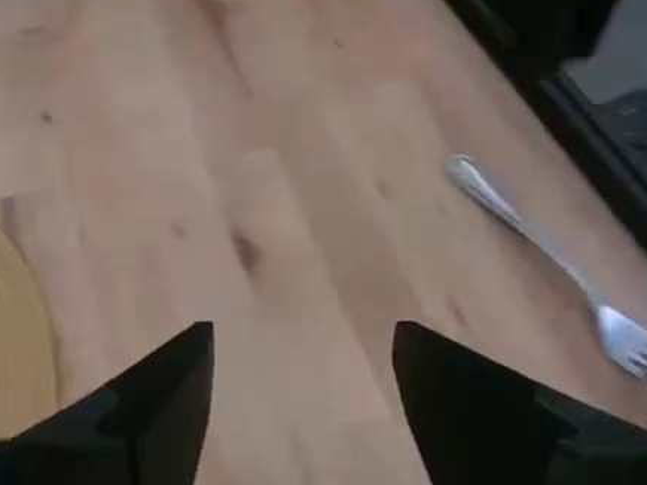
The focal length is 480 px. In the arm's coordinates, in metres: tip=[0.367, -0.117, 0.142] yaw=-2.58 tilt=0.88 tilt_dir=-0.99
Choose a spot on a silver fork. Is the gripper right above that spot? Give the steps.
Silver fork: at (635, 350)
Spot straight below the gripper: (284, 442)
Gap right in the image ≈ 0.188 m
Gap up in the image ≈ 0.046 m
Image right, in the arm's axes = (cos(yaw), sin(yaw)) = (cos(-2.58), sin(-2.58)) = (-0.846, -0.533)
Image up, in the arm's axes = (-sin(yaw), cos(yaw)) = (0.533, -0.846)
Move = gap right * image right + gap up * image up = 0.188 * (-0.846, -0.533) + 0.046 * (0.533, -0.846) = (-0.135, -0.139) m
Target = tip + move = (0.367, -0.117) + (-0.135, -0.139) = (0.232, -0.256) m
Distance to move = sqrt((-0.135)^2 + (-0.139)^2) = 0.194 m
Lined up (within 0.02 m)? 0.194 >= 0.02, so no
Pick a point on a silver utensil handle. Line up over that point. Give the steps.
Silver utensil handle: at (467, 177)
Spot straight below the gripper: (284, 442)
Gap right in the image ≈ 0.120 m
Gap up in the image ≈ 0.159 m
Image right, in the arm's axes = (cos(yaw), sin(yaw)) = (cos(-2.58), sin(-2.58)) = (-0.846, -0.533)
Image up, in the arm's axes = (-sin(yaw), cos(yaw)) = (0.533, -0.846)
Move = gap right * image right + gap up * image up = 0.120 * (-0.846, -0.533) + 0.159 * (0.533, -0.846) = (-0.017, -0.198) m
Target = tip + move = (0.367, -0.117) + (-0.017, -0.198) = (0.350, -0.315) m
Distance to move = sqrt((-0.017)^2 + (-0.198)^2) = 0.199 m
Already lined up (within 0.02 m)? 0.199 >= 0.02, so no
